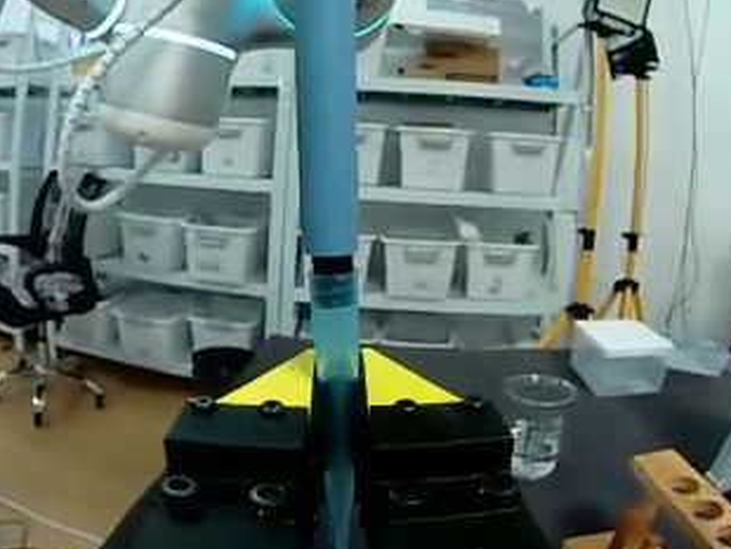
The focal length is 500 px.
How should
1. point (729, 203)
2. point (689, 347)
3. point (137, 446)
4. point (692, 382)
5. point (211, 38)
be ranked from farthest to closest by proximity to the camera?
1. point (729, 203)
2. point (137, 446)
3. point (689, 347)
4. point (692, 382)
5. point (211, 38)

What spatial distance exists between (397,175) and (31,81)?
1.877 m

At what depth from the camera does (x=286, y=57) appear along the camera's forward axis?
1.817 metres

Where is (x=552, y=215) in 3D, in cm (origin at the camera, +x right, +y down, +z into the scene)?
(87.8, -24.9, 220.8)

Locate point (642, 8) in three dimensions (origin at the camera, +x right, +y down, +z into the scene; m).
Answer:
(1.095, -0.959, 1.497)

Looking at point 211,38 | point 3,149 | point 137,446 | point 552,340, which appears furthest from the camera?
point 3,149

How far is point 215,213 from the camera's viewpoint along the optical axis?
2.259m

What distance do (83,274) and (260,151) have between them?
84.7cm

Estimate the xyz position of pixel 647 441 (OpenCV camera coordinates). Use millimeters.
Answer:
(294, 191, 447)

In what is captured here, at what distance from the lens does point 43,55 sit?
6.460 feet

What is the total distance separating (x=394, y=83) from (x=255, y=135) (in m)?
0.578

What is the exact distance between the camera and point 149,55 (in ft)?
1.045

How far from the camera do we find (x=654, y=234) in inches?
90.34

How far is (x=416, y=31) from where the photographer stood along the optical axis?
1.861m

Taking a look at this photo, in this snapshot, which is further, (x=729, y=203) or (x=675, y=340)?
(x=729, y=203)

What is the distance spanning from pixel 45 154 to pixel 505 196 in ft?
6.826

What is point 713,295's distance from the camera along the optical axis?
2345 mm

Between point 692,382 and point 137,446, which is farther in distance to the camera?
point 137,446

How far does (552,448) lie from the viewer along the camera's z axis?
0.399 metres

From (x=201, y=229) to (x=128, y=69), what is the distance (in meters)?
1.616

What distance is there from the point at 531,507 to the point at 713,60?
2.860 metres

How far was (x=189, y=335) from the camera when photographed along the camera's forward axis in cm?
210.0

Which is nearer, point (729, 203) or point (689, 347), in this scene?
point (689, 347)
